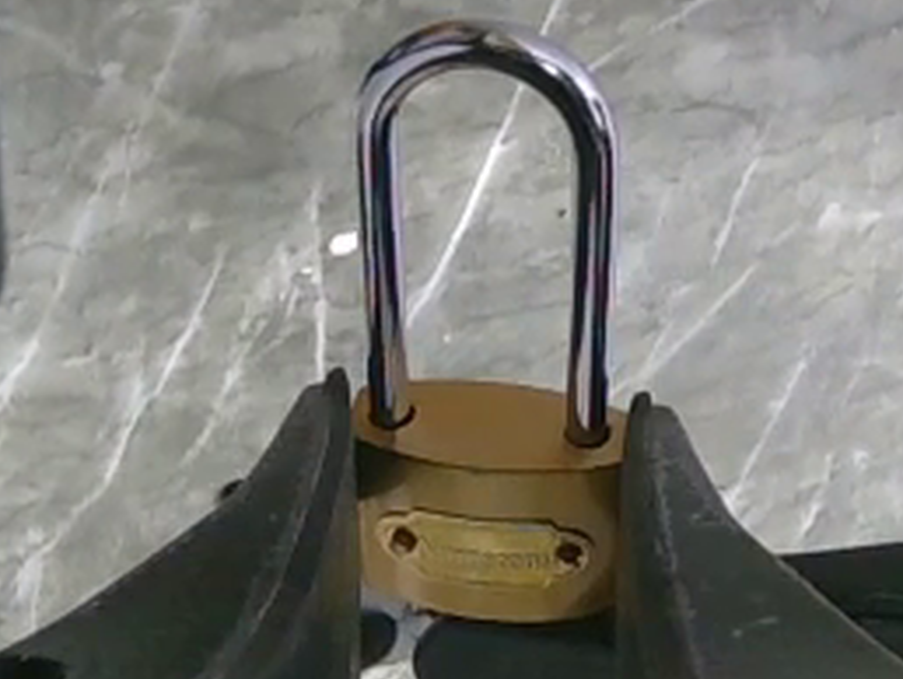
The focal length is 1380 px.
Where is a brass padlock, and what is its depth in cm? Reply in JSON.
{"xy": [484, 509], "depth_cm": 14.6}
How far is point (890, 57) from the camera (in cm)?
37.4
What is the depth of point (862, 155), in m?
0.38
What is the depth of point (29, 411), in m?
0.28
